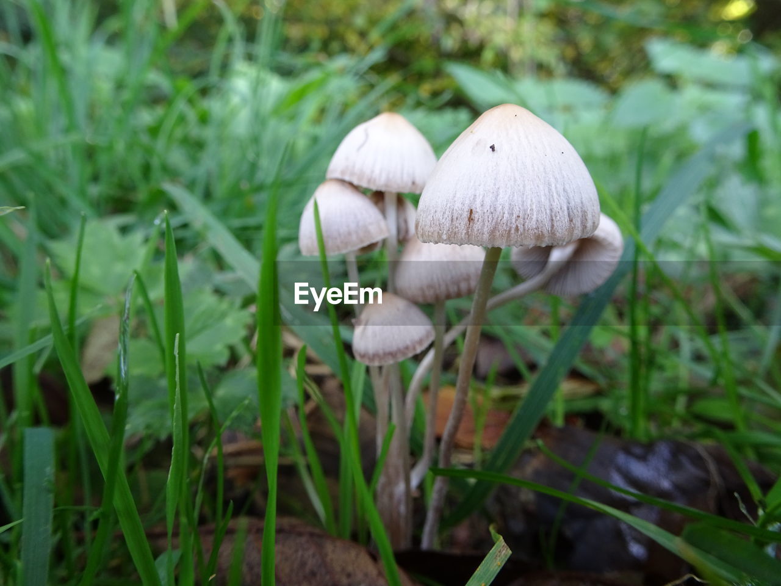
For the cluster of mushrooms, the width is 0.06 meters.
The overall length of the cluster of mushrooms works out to 0.09 meters.
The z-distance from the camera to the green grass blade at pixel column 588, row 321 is 0.16 meters.
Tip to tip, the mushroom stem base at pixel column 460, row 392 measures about 0.06 meters.
